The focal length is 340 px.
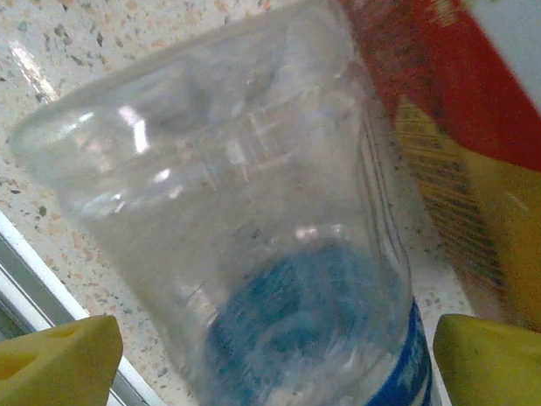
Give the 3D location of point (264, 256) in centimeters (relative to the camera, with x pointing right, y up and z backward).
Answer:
(-0.2, -1.9, -12.4)

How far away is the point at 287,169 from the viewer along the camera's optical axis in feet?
0.388

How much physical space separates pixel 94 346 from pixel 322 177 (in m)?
0.084

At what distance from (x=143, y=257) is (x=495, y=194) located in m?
0.108

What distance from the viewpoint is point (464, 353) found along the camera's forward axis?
0.260 ft

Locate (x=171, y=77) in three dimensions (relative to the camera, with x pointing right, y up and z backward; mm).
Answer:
(-31, 40, -109)

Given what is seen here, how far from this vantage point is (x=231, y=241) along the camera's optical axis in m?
0.122

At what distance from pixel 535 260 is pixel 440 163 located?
0.033 metres

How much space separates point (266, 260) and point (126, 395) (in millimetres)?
75

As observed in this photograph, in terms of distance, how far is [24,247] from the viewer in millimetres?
116

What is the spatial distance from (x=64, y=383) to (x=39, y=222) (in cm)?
6.6

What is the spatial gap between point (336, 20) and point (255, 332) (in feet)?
0.351

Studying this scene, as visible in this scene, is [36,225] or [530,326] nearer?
[530,326]

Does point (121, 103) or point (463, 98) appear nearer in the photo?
point (463, 98)

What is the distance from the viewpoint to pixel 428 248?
129mm

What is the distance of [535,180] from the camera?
0.064 m

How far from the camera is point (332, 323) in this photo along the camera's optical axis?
11.9 centimetres

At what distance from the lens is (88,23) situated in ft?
0.340

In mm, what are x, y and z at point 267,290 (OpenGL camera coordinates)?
(-1, -31, -122)

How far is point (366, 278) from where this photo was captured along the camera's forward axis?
125 mm
